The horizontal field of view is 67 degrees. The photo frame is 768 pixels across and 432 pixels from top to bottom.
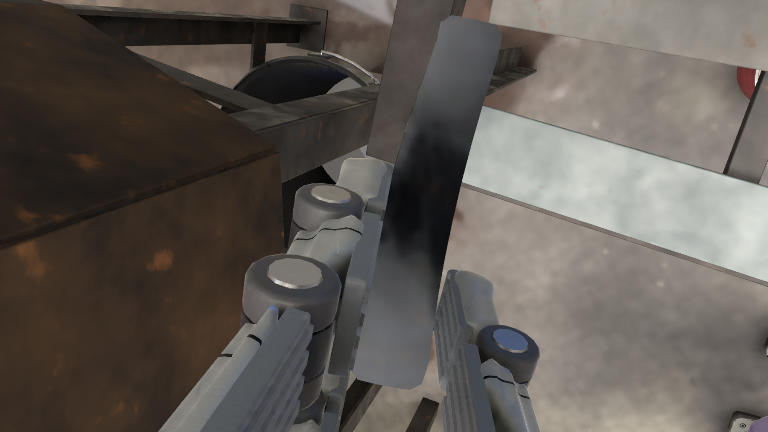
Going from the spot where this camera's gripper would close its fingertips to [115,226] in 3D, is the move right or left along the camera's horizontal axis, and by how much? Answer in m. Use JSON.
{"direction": "left", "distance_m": 0.088}

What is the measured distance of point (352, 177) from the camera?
139mm

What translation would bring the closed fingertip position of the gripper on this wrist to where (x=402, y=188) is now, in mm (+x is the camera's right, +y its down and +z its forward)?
(0, -37, 7)

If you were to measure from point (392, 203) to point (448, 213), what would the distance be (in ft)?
0.051

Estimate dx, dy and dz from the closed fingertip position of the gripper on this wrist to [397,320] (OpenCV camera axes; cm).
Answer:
(-0.1, 0.1, 1.9)

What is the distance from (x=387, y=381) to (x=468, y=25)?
0.105 m

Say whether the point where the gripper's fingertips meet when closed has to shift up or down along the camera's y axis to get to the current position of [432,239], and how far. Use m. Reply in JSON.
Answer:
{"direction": "up", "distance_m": 0.023}

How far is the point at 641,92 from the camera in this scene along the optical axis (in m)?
0.836

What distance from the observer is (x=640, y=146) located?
856mm

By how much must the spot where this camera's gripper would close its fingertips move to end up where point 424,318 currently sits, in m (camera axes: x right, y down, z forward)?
(0.007, 0.001, 0.018)

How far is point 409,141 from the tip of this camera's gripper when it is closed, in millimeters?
49

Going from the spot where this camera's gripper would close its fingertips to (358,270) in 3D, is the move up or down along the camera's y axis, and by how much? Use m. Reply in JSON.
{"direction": "up", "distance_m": 0.020}

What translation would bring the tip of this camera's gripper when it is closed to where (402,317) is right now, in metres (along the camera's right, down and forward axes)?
(0.000, 0.000, 0.018)

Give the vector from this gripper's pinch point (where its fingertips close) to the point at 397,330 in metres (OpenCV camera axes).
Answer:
(-0.001, 0.004, 0.020)

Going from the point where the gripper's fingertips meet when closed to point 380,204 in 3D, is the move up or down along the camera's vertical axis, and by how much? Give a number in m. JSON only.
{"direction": "up", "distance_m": 0.032}

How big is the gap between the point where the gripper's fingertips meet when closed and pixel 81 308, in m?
0.096

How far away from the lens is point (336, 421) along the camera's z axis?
140mm

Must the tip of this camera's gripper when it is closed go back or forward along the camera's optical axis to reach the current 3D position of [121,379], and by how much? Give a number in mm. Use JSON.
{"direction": "forward", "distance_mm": 38}

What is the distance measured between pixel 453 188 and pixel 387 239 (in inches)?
0.92

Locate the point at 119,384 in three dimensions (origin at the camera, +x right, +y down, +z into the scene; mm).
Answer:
(-86, 55, 189)
